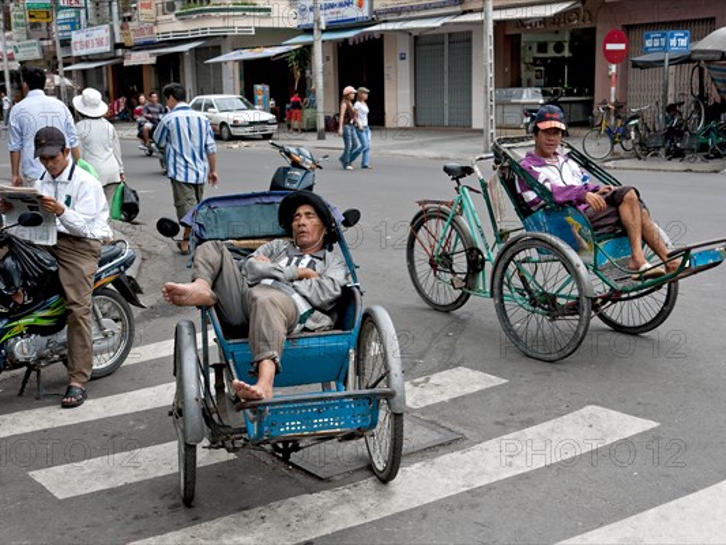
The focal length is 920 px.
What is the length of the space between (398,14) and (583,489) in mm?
28812

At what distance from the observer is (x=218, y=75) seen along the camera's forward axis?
42.1 m

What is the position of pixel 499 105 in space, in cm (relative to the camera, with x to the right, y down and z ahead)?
(366, -449, 2462)

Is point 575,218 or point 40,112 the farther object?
point 40,112

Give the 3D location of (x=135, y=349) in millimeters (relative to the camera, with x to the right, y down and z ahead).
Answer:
(-1779, 602, 7156)

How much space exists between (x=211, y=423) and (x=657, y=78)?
22061mm

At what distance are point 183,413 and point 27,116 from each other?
19.0 ft

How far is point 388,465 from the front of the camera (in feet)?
14.5

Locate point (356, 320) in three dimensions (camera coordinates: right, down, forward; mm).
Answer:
(-34, 240, 4535)

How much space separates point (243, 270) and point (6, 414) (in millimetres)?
2033

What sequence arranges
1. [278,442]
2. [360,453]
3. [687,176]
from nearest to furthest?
[278,442] → [360,453] → [687,176]

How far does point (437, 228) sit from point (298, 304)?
10.7ft

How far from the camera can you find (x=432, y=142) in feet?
88.0

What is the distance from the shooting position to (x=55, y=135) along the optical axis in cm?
579

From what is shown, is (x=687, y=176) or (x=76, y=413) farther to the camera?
(x=687, y=176)

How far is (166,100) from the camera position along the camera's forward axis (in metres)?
10.5

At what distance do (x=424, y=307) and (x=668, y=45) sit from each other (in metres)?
14.0

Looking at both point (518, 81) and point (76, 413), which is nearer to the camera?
point (76, 413)

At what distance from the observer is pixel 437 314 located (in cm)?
783

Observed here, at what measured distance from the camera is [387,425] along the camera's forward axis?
14.9 ft

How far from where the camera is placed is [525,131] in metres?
24.5

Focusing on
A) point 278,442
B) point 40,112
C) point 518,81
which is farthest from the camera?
point 518,81

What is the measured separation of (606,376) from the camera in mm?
6117
